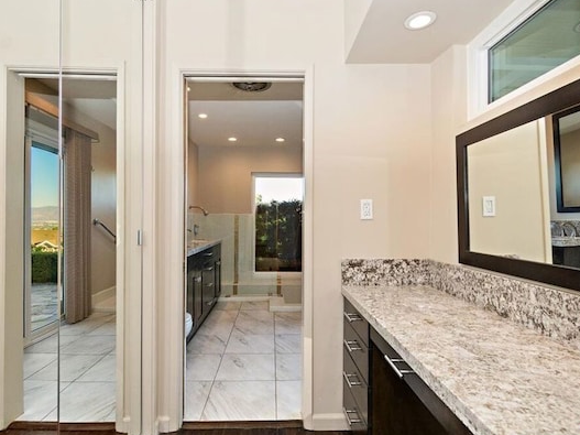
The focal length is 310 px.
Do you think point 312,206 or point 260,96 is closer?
point 312,206

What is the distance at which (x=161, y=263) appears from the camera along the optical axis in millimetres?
1897

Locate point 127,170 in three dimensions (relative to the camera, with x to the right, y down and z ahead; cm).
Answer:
(-99, -28, 187)

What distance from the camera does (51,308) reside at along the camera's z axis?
1.59m

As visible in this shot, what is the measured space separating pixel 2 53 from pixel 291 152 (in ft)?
15.2

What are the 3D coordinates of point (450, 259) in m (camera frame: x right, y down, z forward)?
(0.92, 0.24, 1.84)

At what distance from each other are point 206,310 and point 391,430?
308 cm

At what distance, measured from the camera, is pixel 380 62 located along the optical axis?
202cm

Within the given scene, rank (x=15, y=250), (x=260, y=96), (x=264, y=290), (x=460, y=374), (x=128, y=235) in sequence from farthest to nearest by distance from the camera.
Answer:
(x=264, y=290)
(x=260, y=96)
(x=128, y=235)
(x=15, y=250)
(x=460, y=374)

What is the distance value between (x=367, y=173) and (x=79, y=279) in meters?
1.88

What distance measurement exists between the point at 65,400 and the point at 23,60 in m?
1.82

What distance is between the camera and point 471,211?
169 cm

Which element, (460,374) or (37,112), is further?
(37,112)

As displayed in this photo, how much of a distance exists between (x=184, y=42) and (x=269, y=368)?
8.49ft

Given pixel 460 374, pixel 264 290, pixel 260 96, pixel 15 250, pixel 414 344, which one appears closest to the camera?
pixel 460 374

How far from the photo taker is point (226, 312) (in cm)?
453

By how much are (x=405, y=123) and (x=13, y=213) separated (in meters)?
2.28

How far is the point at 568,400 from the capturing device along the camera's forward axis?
2.29ft

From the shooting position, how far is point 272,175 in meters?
5.94

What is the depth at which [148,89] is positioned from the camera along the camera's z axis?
6.08 ft

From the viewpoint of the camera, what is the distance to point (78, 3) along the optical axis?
175cm

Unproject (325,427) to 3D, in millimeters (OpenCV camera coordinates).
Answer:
(215, 1306, 1936)

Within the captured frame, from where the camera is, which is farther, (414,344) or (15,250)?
(15,250)
